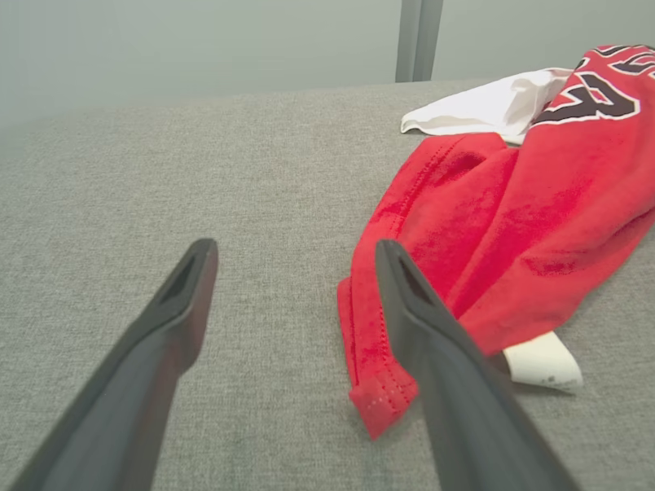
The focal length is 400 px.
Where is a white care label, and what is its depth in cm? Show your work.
Position in the image: (542, 366)
Opposite edges: (513, 380), (574, 357)
Apparent span = sqrt((574 - 513)**2 + (380 - 357)**2) = 65 px
Actual span ~ 2.5 cm
Depth = focal length * actual span / apparent span = 400 * 2.5 / 65 = 15.4 cm
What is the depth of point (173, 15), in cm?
64.0
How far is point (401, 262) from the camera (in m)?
0.10
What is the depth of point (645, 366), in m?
0.16
